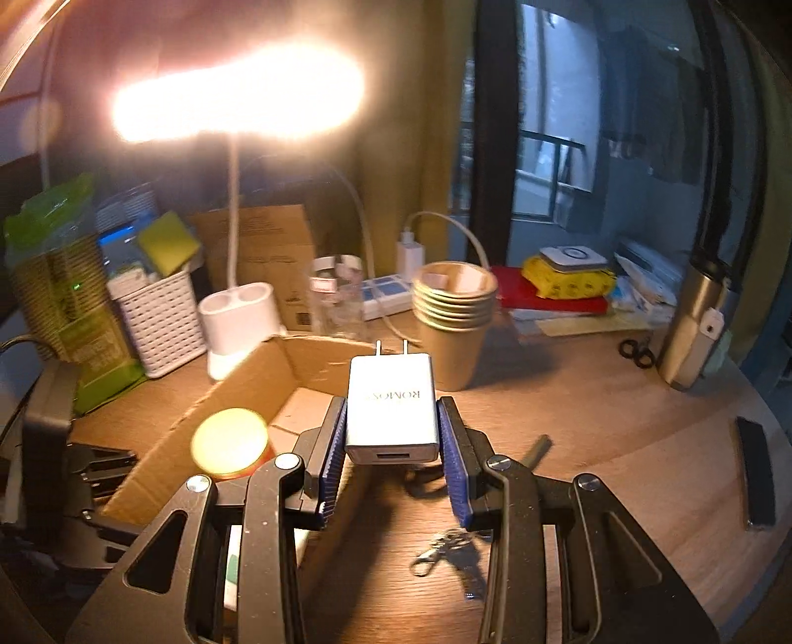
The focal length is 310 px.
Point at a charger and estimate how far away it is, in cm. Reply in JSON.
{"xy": [391, 411], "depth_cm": 10.9}
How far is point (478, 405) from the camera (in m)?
0.280
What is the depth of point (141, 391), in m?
0.274
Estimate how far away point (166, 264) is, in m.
0.263
